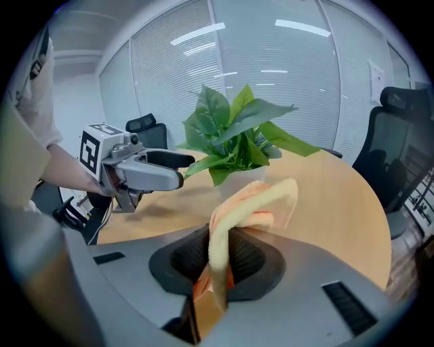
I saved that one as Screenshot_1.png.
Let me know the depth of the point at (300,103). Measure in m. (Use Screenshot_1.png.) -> 0.645 metres
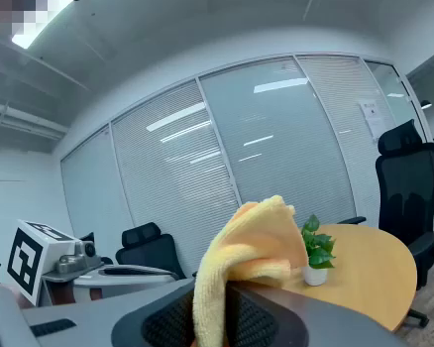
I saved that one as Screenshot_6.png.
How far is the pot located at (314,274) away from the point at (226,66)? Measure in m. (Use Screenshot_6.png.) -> 1.870 metres
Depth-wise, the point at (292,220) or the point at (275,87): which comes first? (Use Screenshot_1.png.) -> The point at (292,220)
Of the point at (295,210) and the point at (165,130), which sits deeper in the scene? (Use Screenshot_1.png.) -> The point at (165,130)
